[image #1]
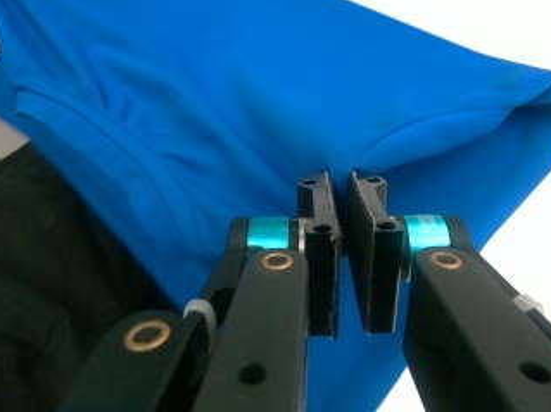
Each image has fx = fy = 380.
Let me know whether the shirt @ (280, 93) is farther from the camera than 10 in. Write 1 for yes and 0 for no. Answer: 0
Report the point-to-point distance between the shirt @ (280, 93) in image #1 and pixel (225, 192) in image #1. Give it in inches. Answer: The distance is about 1.9 in.
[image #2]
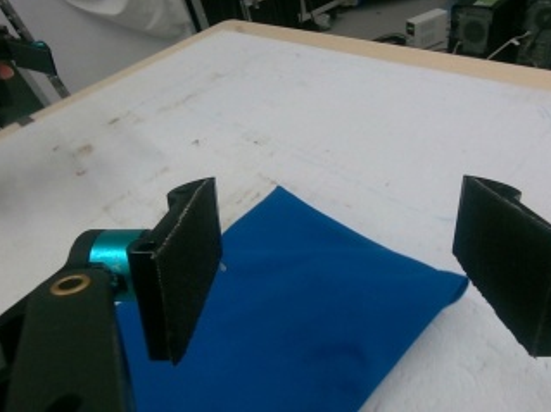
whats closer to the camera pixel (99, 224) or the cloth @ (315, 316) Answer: The cloth @ (315, 316) is in front.
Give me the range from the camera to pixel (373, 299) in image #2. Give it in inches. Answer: Somewhere near 8.7 in.
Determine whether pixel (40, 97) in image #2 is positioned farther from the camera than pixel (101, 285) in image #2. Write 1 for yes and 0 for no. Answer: 1
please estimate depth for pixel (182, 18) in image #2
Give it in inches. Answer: 74.3 in.
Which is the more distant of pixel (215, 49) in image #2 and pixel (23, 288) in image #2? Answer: Pixel (215, 49) in image #2 is farther.
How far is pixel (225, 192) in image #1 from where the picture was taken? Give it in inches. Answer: Depth: 6.3 in.
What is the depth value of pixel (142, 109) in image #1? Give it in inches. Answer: It's about 7.1 in away.
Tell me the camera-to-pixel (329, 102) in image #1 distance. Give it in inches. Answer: That's 6.2 in.
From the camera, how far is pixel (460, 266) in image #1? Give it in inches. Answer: I'd estimate 2.7 in.
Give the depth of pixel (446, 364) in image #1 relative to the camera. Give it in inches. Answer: 2.3 in, roughly.
